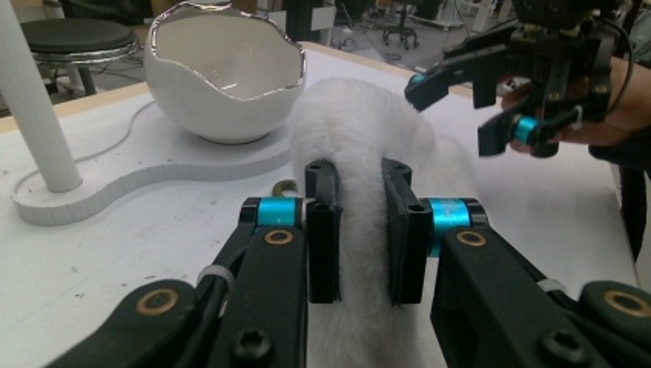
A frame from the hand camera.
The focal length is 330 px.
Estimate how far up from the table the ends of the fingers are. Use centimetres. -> To bring its tips level with the table, the hand must descend 10.5 centimetres.
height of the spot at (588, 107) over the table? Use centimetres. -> Measured up from the table, the spot at (588, 107) is at 11.1 centimetres.
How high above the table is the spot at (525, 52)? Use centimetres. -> Measured up from the table, the spot at (525, 52) is at 13.1 centimetres.
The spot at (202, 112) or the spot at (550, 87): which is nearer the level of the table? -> Of the spot at (202, 112) and the spot at (550, 87), the spot at (202, 112) is lower.
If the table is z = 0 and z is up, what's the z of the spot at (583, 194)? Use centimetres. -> Relative to the table, the height of the spot at (583, 194) is 0.0 centimetres.
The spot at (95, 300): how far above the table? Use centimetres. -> The spot at (95, 300) is 0.0 centimetres above the table.
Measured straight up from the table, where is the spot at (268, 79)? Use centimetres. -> The spot at (268, 79) is 5.7 centimetres above the table.
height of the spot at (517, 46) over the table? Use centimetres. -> Measured up from the table, the spot at (517, 46) is at 13.2 centimetres.
